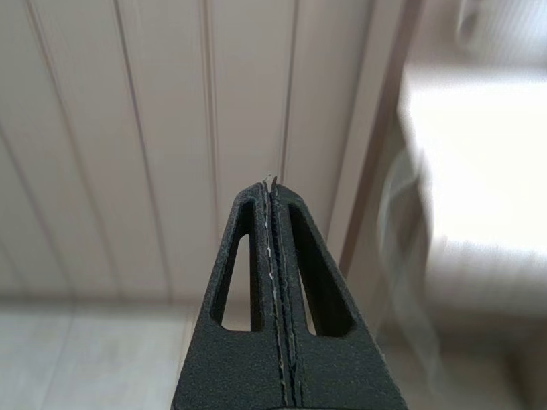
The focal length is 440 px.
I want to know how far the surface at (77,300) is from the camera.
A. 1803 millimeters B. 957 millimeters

B

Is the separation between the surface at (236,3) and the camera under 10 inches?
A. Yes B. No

B

